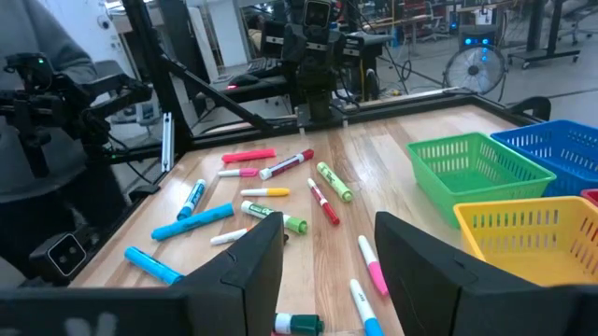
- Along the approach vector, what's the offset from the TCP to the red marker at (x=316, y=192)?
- ~32.8 cm.
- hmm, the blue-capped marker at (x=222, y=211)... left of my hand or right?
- Left.
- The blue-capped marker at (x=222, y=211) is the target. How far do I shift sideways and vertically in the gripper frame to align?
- Left 12.7 cm and down 16.3 cm.
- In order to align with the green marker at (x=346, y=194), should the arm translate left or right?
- Right.
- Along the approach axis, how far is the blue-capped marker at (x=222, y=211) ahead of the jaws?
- ~31.0 cm.
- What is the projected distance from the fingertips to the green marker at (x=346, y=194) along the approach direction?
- ~30.5 cm.
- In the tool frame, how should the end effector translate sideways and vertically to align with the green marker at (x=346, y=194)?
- Right 5.6 cm and down 13.2 cm.
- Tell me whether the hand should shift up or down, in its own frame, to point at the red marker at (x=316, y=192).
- Down.
